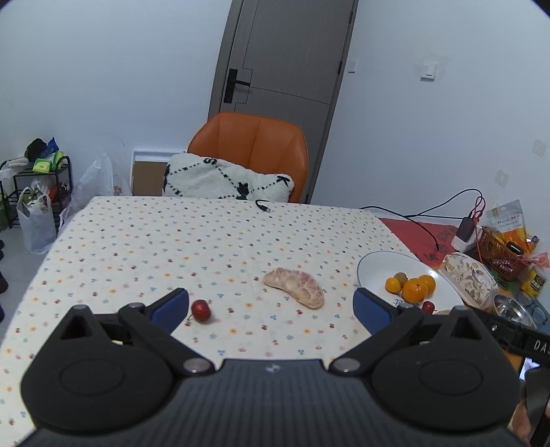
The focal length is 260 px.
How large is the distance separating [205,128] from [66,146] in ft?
4.143

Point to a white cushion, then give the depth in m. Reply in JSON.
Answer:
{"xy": [227, 180], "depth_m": 0.896}

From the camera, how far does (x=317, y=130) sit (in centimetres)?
180.9

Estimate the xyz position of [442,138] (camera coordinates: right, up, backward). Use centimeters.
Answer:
(75.2, 40.1, -89.2)

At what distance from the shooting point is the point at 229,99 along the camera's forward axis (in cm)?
153.0

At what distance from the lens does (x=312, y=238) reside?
0.502 metres

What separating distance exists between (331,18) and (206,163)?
60.32 inches

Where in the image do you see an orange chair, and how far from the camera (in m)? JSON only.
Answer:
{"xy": [249, 144], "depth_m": 1.000}

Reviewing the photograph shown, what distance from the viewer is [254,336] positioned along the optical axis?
10.88 inches

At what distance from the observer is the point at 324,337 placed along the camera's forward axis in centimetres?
29.2

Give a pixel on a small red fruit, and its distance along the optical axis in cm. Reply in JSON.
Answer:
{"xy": [200, 310], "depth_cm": 26.8}

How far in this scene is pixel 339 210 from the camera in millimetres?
664

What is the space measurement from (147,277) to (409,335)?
0.328 meters

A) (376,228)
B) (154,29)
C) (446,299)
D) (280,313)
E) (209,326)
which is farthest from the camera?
(154,29)

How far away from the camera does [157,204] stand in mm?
501

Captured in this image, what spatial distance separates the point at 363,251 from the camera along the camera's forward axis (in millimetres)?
500

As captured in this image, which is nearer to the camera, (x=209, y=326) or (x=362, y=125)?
(x=209, y=326)

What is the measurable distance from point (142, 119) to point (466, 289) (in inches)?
72.32

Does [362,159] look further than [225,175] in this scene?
Yes

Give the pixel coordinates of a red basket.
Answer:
[498, 251]

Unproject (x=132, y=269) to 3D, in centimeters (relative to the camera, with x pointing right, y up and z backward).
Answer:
(-19.8, -5.7, -32.1)
